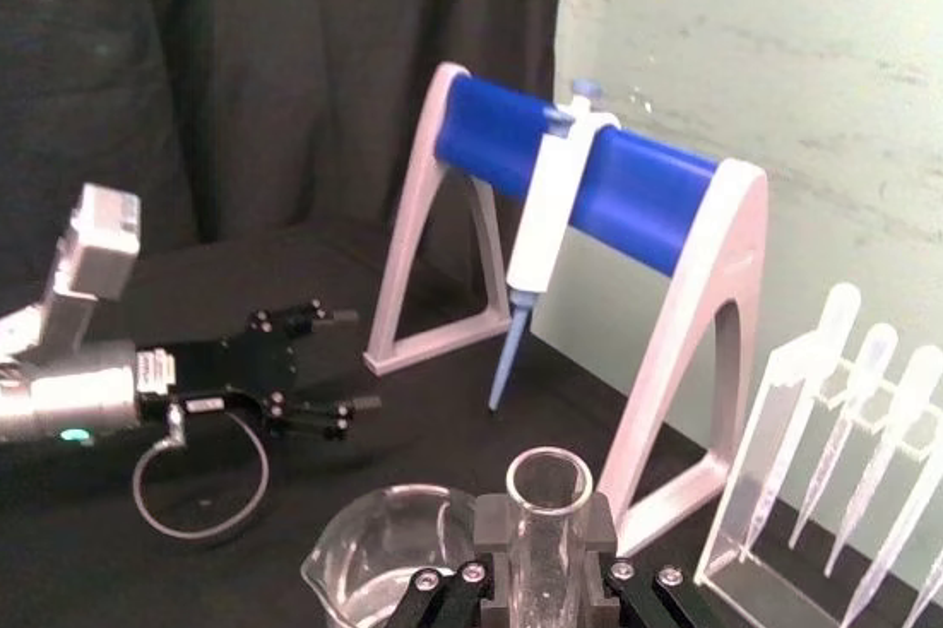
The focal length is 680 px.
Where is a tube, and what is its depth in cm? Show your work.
Location: (550, 483)
Endpoints: (509, 549), (584, 549)
Apparent size = 584 - 509 = 75 px
True size ≈ 1.6 cm
Distance = focal length · true size / apparent size = 680 · 1.6 / 75 = 14.5 cm
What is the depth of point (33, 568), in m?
0.43
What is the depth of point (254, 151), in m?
0.83
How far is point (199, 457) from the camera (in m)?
0.52
